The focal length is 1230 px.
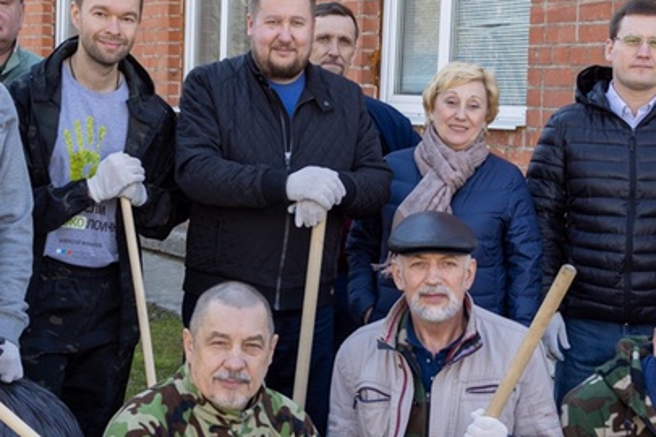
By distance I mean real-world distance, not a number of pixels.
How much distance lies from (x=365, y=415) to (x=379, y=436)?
70 millimetres

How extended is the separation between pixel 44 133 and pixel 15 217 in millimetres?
526

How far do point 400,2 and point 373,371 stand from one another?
4159 millimetres

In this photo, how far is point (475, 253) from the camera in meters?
4.02

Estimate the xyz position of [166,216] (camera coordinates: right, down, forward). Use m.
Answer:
(-0.53, -0.01, 4.02)

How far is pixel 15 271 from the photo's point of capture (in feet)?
10.9

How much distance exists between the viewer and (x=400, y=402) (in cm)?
338

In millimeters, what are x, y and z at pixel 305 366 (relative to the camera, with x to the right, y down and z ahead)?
(-70, 460, 3807)

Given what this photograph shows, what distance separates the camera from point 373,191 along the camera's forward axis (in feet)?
12.9

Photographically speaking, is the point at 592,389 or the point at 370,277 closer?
the point at 592,389

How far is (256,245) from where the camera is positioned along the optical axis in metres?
3.94

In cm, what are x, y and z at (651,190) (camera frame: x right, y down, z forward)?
(104, -9, 403)

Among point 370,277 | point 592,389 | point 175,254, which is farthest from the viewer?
point 175,254

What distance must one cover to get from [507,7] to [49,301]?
141 inches

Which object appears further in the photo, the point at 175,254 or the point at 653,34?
the point at 175,254

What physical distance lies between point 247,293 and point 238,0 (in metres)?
5.92

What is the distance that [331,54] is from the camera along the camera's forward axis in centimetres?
480

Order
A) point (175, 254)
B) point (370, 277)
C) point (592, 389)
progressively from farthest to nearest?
point (175, 254) → point (370, 277) → point (592, 389)

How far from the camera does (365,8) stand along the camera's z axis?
7223 mm

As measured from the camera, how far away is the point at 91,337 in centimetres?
380

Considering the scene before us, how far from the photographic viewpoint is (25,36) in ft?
37.2

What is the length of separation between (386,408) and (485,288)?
805 mm
